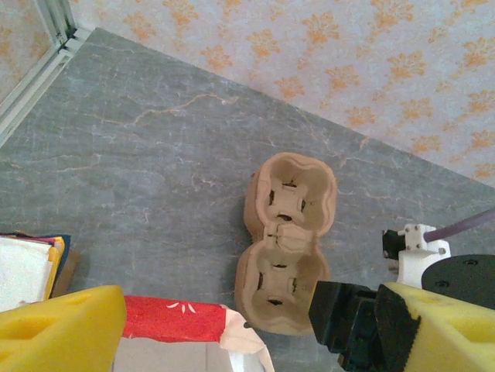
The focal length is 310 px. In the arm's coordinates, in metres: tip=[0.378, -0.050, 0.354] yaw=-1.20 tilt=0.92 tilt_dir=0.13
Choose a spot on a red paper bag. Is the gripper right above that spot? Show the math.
Red paper bag: at (169, 319)
Spot straight below the gripper: (199, 313)
Gap right in the image ≈ -0.018 m
Gap up in the image ≈ -0.004 m
Image right, in the arm's axes = (cos(yaw), sin(yaw)) = (cos(-1.20), sin(-1.20)) = (0.362, -0.932)
Image up, in the arm's axes = (-sin(yaw), cos(yaw)) = (0.932, 0.362)
Move = gap right × image right + gap up × image up = -0.018 × (0.362, -0.932) + (-0.004) × (0.932, 0.362) = (-0.010, 0.015) m
Target = tip + move = (0.378, -0.050) + (-0.010, 0.015) = (0.368, -0.035) m
Distance to move = √((-0.010)² + 0.015²) = 0.018 m
Lined up (within 0.02 m)? 0.018 < 0.02, so yes
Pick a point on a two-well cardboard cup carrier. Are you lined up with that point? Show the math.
Two-well cardboard cup carrier: at (282, 248)
Spot straight below the gripper: (199, 313)
Gap right in the image ≈ 0.114 m
Gap up in the image ≈ 0.079 m
Image right, in the arm's axes = (cos(yaw), sin(yaw)) = (cos(-1.20), sin(-1.20)) = (0.362, -0.932)
Image up, in the arm's axes = (-sin(yaw), cos(yaw)) = (0.932, 0.362)
Move = gap right × image right + gap up × image up = 0.114 × (0.362, -0.932) + 0.079 × (0.932, 0.362) = (0.115, -0.078) m
Target = tip + move = (0.378, -0.050) + (0.115, -0.078) = (0.493, -0.128) m
Distance to move = √(0.115² + (-0.078)²) = 0.139 m
Lined up (within 0.02 m)? 0.139 ≥ 0.02, so no
